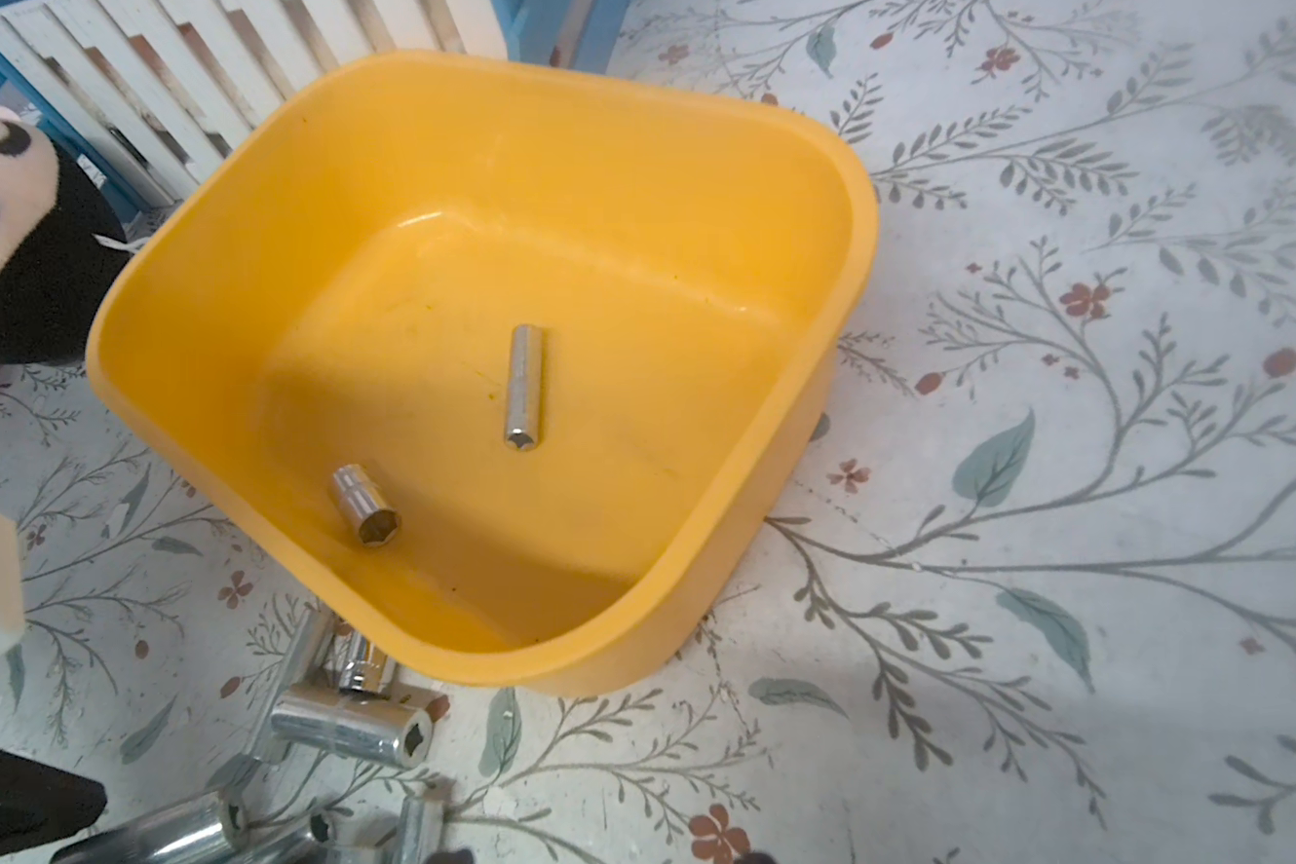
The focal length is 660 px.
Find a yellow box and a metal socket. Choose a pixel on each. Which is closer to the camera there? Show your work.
Yellow box: pixel (451, 198), depth ~ 29.2 cm
Metal socket: pixel (373, 522), depth ~ 22.7 cm
Comparison: 22.7 < 29.2
Closer: metal socket
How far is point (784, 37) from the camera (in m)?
0.294
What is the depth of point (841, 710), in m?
0.171
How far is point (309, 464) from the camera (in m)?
0.261
